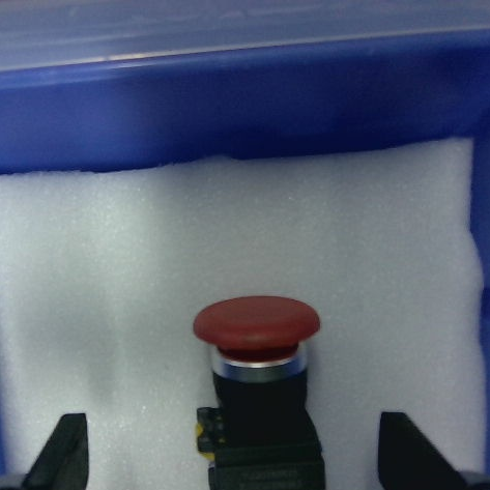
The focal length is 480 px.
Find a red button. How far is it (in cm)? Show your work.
Location: (242, 323)
Opposite edges: (194, 323), (319, 323)
Size in the image = 319 − 194 = 125 px
Actual size ≈ 3.9 cm
Distance = focal length × actual size ÷ size in the image = 480 × 3.9 ÷ 125 = 15.0 cm
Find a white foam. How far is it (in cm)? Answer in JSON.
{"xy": [102, 264], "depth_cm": 17.5}
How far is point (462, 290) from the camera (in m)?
0.172
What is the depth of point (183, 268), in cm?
17.5
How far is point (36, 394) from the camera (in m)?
0.176
